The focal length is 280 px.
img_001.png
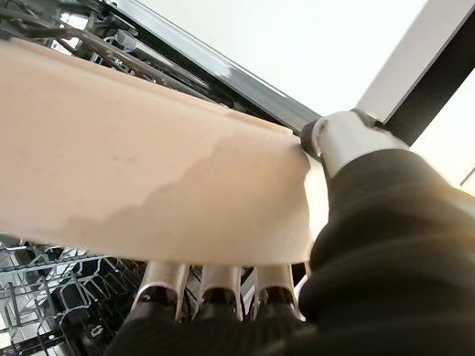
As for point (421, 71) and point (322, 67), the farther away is point (322, 67).
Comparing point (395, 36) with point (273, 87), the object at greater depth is point (273, 87).
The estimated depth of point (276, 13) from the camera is 0.259 meters.
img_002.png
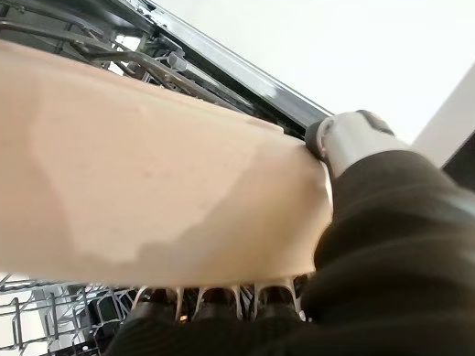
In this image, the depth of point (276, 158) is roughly 0.093 meters.
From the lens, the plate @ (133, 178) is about 0.083 meters away.
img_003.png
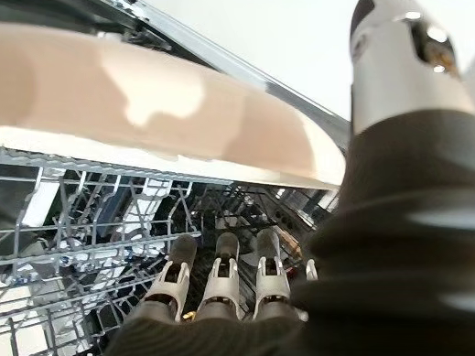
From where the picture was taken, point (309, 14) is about 0.229 meters away.
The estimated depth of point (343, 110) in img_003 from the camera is 0.214 meters.
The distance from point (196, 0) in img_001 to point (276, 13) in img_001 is 0.107 meters.
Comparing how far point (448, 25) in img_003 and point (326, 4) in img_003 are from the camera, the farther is point (326, 4) in img_003.
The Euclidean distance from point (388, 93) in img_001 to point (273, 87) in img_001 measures 0.102 meters.
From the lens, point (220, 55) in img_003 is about 0.293 meters away.
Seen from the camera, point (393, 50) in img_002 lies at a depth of 0.212 meters.
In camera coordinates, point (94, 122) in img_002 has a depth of 0.079 meters.
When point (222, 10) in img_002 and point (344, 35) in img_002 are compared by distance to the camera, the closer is point (344, 35) in img_002.
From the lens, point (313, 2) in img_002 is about 0.257 meters away.
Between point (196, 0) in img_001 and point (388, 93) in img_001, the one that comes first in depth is point (388, 93) in img_001.
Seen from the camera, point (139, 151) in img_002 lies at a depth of 0.082 meters.
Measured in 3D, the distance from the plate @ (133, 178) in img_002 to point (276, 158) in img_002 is 0.045 meters.
